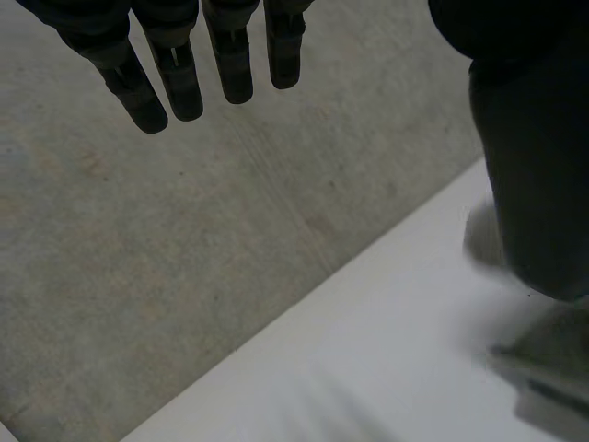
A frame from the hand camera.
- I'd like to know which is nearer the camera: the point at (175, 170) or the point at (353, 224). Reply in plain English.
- The point at (175, 170) is closer.
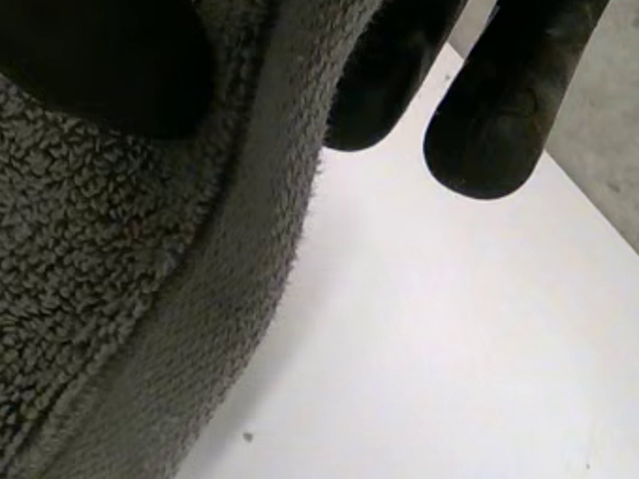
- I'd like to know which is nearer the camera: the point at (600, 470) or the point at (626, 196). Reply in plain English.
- The point at (600, 470) is closer.
